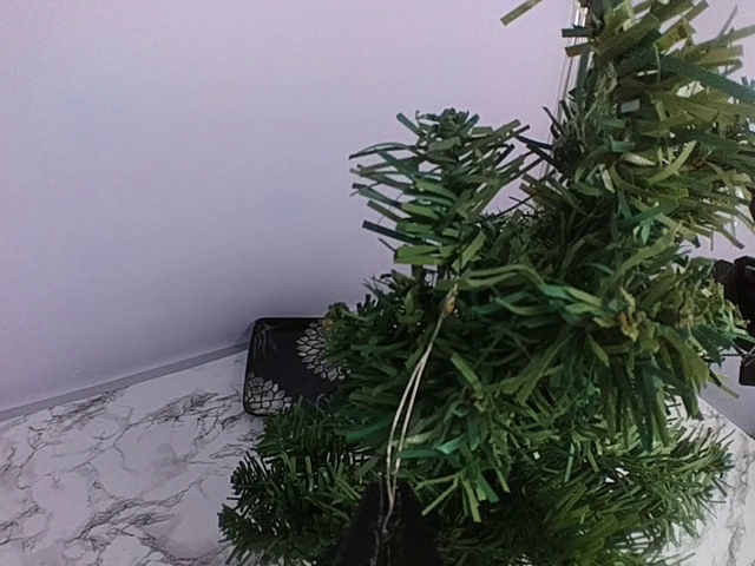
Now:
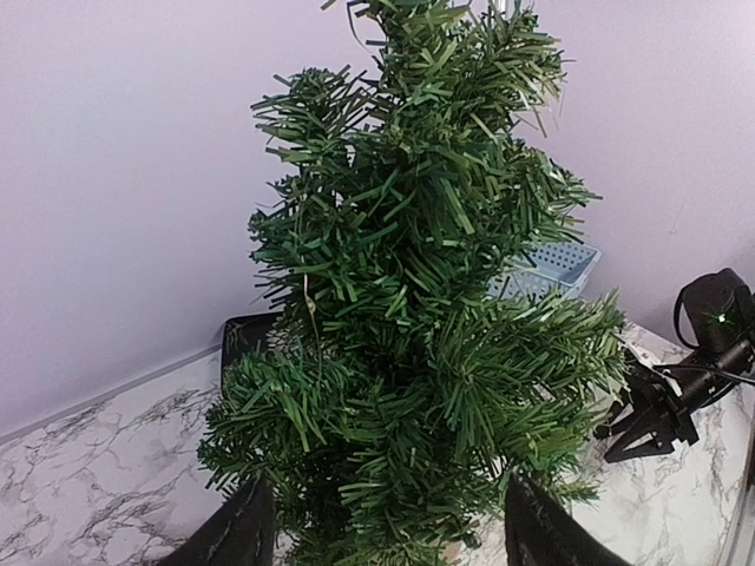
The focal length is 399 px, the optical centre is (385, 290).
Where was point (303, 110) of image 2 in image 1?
[440, 186]
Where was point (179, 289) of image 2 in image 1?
[210, 282]
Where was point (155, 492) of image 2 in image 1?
[160, 502]
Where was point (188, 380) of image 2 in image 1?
[207, 380]
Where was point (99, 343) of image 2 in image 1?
[117, 329]
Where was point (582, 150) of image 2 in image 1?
hidden
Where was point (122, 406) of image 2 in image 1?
[134, 399]
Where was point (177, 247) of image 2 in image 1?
[212, 238]
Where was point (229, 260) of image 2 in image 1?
[267, 257]
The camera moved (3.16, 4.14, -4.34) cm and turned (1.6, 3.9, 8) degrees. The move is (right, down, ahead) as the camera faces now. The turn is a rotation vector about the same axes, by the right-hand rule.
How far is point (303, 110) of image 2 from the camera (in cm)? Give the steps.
Match in image 1: (440, 186)
Lens distortion: too large to triangulate
Depth by eye ≈ 12.9 cm
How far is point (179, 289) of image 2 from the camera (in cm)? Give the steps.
Match in image 1: (210, 282)
Lens distortion: too large to triangulate
Depth by eye ≈ 54.1 cm
